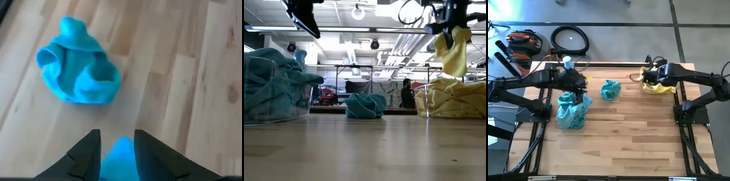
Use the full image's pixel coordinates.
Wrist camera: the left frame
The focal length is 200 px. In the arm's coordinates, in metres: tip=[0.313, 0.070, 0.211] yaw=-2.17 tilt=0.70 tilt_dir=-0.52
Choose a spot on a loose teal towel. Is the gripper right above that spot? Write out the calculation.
Loose teal towel: at (79, 70)
Going straight down, the gripper lands at: (118, 159)
Offset right in the picture ≈ -0.058 m
Offset up in the picture ≈ 0.141 m
Picture right, in the arm's axes = (cos(yaw), sin(yaw)) = (cos(-2.17), sin(-2.17)) = (-0.564, -0.826)
Picture up, in the arm's axes = (-sin(yaw), cos(yaw)) = (0.826, -0.564)
Move = offset right × picture right + offset up × picture up = -0.058 × (-0.564, -0.826) + 0.141 × (0.826, -0.564) = (0.149, -0.032) m
New position = tip + move = (0.313, 0.070) + (0.149, -0.032) = (0.462, 0.038) m
Distance to move = √(0.149² + (-0.032)²) = 0.152 m
Lined up (within 0.02 m)? 0.152 ≥ 0.02, so no
